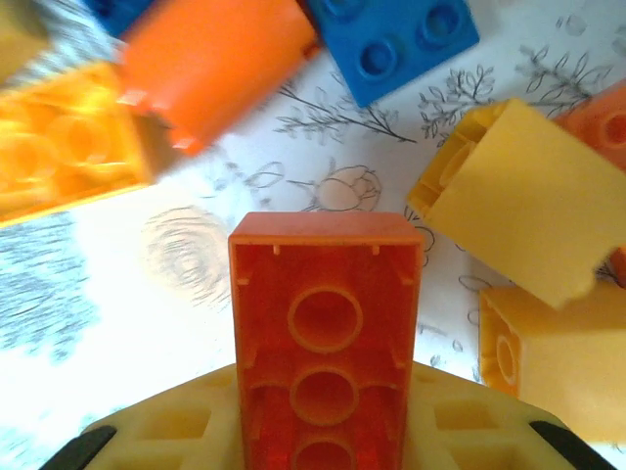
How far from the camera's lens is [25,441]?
14.9cm

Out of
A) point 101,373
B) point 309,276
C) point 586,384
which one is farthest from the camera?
point 101,373

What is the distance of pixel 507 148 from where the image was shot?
80 millimetres

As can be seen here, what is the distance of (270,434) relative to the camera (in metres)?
0.07

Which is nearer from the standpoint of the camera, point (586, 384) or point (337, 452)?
point (337, 452)

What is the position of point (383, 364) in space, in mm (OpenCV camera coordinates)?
(13, 25, 73)

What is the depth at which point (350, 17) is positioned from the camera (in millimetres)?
87

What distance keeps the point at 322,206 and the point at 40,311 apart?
0.11 metres

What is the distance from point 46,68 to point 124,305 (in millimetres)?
79

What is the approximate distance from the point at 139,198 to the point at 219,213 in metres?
0.03

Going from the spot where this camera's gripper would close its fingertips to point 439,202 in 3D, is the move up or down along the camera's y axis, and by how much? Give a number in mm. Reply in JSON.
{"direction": "up", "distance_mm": 43}

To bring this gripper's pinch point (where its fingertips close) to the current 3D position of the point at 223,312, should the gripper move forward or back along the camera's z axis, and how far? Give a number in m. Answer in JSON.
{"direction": "forward", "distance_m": 0.036}

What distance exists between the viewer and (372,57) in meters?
0.09

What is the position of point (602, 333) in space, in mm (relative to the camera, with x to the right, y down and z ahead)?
(70, 24, 92)

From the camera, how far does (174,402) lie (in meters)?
0.07

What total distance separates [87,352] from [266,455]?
0.10m

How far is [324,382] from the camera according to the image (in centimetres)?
7.5

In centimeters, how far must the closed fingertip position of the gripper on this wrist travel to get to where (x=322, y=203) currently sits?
5.1

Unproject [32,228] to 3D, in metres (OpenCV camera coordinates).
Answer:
(-0.096, -0.002, 0.127)

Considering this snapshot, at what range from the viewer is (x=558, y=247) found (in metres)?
0.08

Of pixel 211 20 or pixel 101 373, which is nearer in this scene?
pixel 211 20

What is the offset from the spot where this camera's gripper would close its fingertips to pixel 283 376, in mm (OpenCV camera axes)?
(-7, -9, -23)

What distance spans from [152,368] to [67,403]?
0.129 feet

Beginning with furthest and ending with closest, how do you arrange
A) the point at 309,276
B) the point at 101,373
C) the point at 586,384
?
the point at 101,373 → the point at 586,384 → the point at 309,276

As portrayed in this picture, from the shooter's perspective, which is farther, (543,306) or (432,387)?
(543,306)

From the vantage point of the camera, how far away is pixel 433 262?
0.391ft
